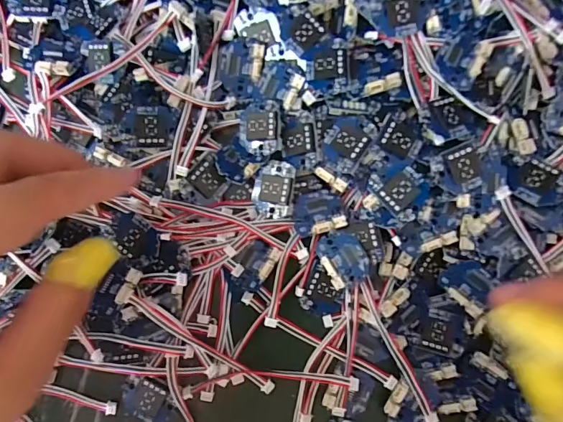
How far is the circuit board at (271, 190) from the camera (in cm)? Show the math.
Opposite edges: (273, 160), (273, 219)
True span ≈ 3.1 cm
Span in pixels = 219 - 160 = 59 px
Focal length ≈ 410 px
Depth = focal length * true span / span in pixels = 410 * 3.1 / 59 = 21.5 cm
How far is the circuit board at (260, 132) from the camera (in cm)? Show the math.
Opposite edges: (260, 102), (260, 156)
True span ≈ 2.8 cm
Span in pixels = 156 - 102 = 54 px
Depth = focal length * true span / span in pixels = 410 * 2.8 / 54 = 21.3 cm
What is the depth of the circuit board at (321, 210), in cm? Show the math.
Opposite edges: (292, 213), (344, 213)
True span ≈ 2.7 cm
Span in pixels = 344 - 292 = 52 px
Depth = focal length * true span / span in pixels = 410 * 2.7 / 52 = 21.3 cm
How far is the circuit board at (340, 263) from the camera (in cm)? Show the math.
Opposite edges: (330, 233), (358, 282)
True span ≈ 2.9 cm
Span in pixels = sqrt((358 - 330)^2 + (282 - 233)^2) = 56 px
Depth = focal length * true span / span in pixels = 410 * 2.9 / 56 = 21.2 cm
